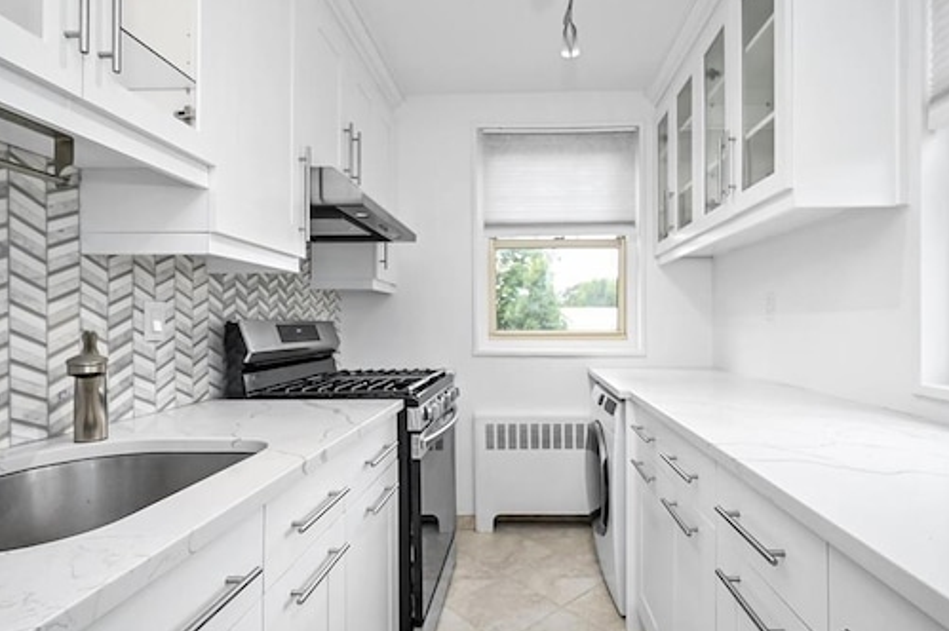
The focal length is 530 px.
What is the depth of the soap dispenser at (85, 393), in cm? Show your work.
Edge pixels: (85, 329), (88, 442)
Real size ≈ 24.6 cm
Size in pixels = √((88 − 85)² + (442 − 329)²) = 113 px
Distance = focal length × real size ÷ size in pixels = 530 × 24.6 ÷ 113 = 115.4 cm
